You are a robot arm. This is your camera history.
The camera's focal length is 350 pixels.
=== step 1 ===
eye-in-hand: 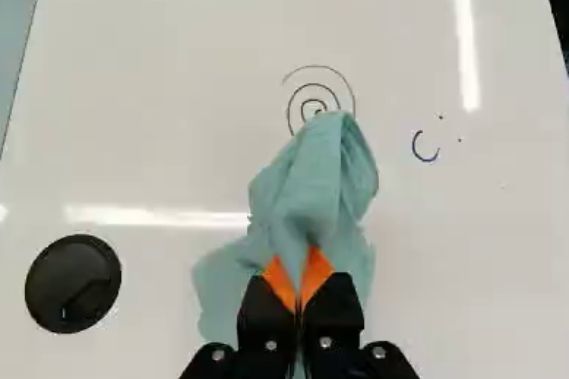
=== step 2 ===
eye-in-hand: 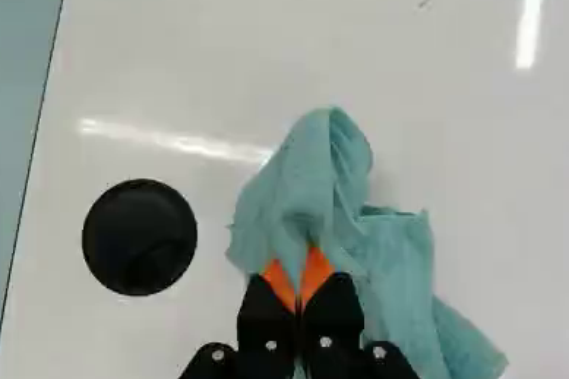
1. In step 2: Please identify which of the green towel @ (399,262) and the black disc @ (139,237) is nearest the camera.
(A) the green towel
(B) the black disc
(A)
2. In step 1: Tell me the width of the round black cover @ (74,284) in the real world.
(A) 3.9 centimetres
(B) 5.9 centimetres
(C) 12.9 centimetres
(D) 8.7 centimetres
(D)
